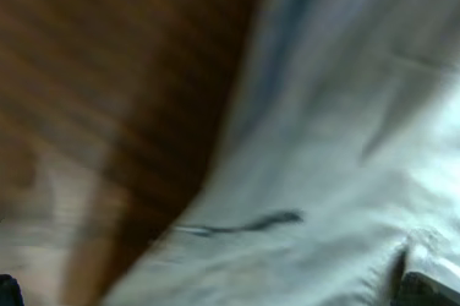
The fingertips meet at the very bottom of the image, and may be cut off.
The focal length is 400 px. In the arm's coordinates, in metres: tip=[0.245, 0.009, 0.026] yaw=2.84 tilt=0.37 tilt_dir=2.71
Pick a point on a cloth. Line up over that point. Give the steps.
Cloth: at (381, 22)
Going straight down, the gripper lands at: (159, 199)
Error right in the picture: about 0.070 m
Error up in the picture: about 0.053 m
Picture right, in the arm's axes = (cos(yaw), sin(yaw)) = (cos(2.84), sin(2.84)) = (-0.955, 0.297)
Picture up, in the arm's axes = (-sin(yaw), cos(yaw)) = (-0.297, -0.955)
Move = error right * picture right + error up * picture up = 0.070 * (-0.955, 0.297) + 0.053 * (-0.297, -0.955) = (-0.083, -0.030) m
Goal = tip + move = (0.245, 0.009) + (-0.083, -0.030) = (0.162, -0.021) m
Distance to move = sqrt((-0.083)^2 + (-0.030)^2) = 0.088 m
Lined up already (within 0.02 m)? 0.088 >= 0.02, so no
